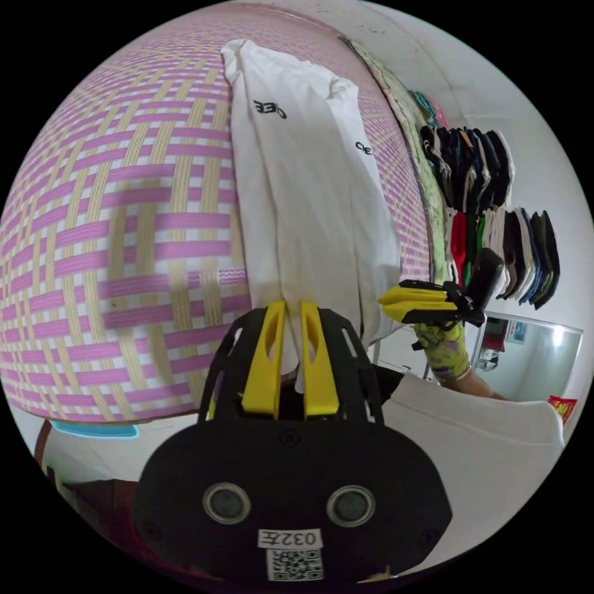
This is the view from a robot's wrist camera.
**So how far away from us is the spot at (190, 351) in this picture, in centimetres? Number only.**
15.2

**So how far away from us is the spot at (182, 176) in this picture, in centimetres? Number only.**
12.4

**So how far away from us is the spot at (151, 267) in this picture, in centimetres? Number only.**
12.3

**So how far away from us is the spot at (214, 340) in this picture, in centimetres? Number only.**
16.5

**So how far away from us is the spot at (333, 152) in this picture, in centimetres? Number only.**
20.7

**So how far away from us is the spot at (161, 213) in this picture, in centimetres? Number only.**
12.0

